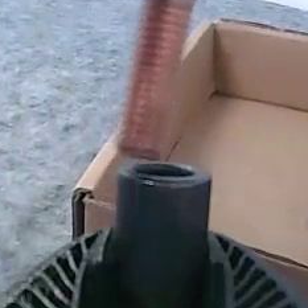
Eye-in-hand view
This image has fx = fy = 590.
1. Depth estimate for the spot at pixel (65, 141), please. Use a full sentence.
Measured from the camera, the spot at pixel (65, 141) is 0.276m away.
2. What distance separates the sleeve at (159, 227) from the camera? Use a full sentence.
The sleeve at (159, 227) sits 0.110m from the camera.
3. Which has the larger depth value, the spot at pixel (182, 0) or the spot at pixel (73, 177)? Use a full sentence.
Between the spot at pixel (182, 0) and the spot at pixel (73, 177), the more distant from the lens is the spot at pixel (73, 177).
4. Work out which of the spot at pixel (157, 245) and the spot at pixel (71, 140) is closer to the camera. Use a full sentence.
Of the spot at pixel (157, 245) and the spot at pixel (71, 140), the lower depth value goes to the spot at pixel (157, 245).
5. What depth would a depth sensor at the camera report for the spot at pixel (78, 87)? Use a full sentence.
From where the picture was taken, the spot at pixel (78, 87) is about 0.321m away.
